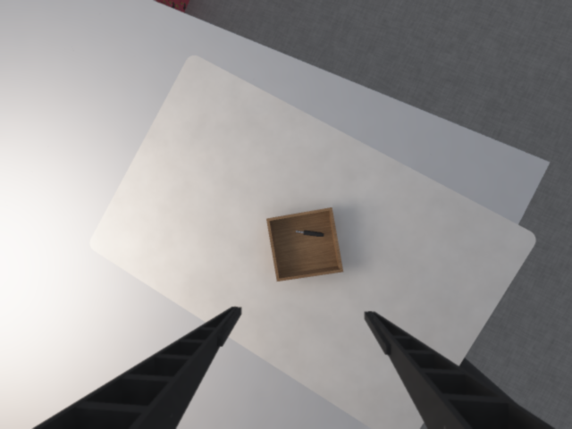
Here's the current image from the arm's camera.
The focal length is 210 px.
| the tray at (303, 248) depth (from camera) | 358 mm |
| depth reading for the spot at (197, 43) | 380 mm |
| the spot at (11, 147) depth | 411 mm |
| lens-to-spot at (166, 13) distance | 385 mm |
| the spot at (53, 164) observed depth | 403 mm |
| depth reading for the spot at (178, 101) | 382 mm |
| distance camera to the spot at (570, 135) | 901 mm |
